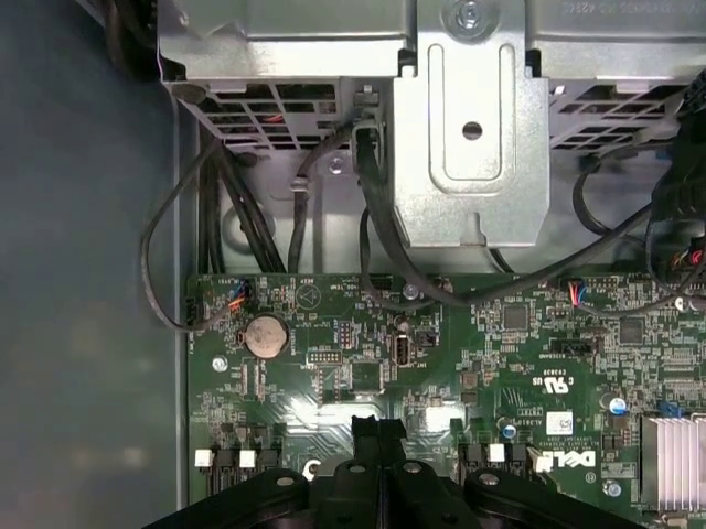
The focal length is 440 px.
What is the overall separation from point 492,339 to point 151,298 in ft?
0.521

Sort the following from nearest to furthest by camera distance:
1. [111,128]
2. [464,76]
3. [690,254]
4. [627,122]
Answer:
[464,76]
[111,128]
[627,122]
[690,254]

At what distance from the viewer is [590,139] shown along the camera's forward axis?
0.668ft

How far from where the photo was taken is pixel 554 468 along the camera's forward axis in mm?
218

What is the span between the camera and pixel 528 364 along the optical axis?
8.58 inches

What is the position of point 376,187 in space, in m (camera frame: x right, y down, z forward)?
(0.008, -0.027, 0.144)

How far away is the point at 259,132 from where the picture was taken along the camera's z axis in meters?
0.195

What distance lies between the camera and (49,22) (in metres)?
0.124

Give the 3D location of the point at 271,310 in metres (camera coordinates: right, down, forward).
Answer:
(-0.040, 0.020, 0.217)

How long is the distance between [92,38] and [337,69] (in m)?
0.083

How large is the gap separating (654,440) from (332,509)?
194 millimetres

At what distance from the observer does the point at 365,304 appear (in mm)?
218

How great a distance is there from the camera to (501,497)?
103 mm

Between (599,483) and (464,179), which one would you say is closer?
(464,179)

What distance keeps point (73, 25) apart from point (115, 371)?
0.380 feet

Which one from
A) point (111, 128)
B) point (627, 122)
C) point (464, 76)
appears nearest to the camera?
point (464, 76)

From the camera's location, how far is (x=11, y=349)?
0.356 feet

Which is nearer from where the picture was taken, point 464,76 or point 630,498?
point 464,76

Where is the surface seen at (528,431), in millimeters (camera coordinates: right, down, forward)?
(89, 81, 218)

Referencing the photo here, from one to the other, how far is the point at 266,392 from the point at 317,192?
0.106 meters

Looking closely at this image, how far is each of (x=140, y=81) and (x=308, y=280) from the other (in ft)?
0.362

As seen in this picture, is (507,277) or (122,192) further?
(507,277)

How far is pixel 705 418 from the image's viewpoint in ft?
0.698
